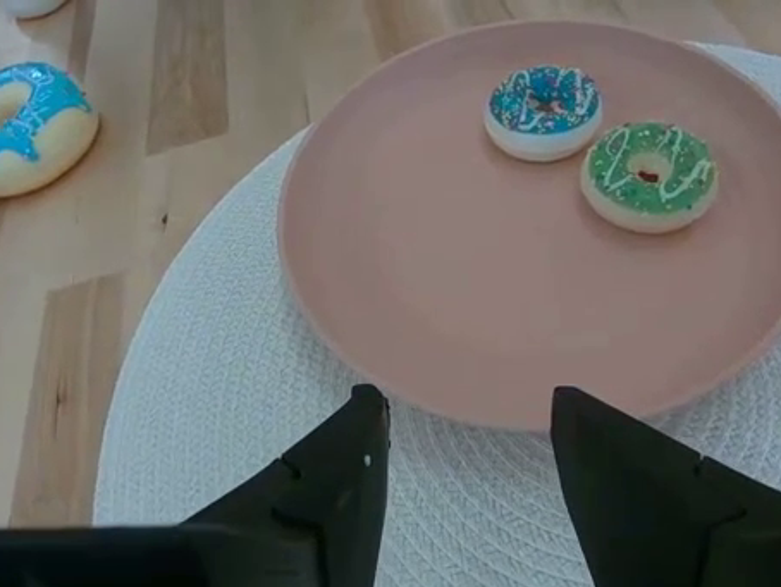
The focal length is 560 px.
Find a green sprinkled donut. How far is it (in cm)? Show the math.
Position in the image: (647, 171)
Endpoints: (582, 177), (716, 177)
Apparent size = 716 - 582 = 134 px
Actual size: about 4.8 cm
Distance = focal length * actual size / apparent size = 560 * 4.8 / 134 = 20.1 cm
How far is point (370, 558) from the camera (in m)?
0.09
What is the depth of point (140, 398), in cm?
21.5
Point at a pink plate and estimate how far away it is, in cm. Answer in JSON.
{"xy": [479, 293], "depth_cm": 21.2}
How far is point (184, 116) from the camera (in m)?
0.30
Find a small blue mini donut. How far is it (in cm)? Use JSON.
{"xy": [12, 129], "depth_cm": 27.3}
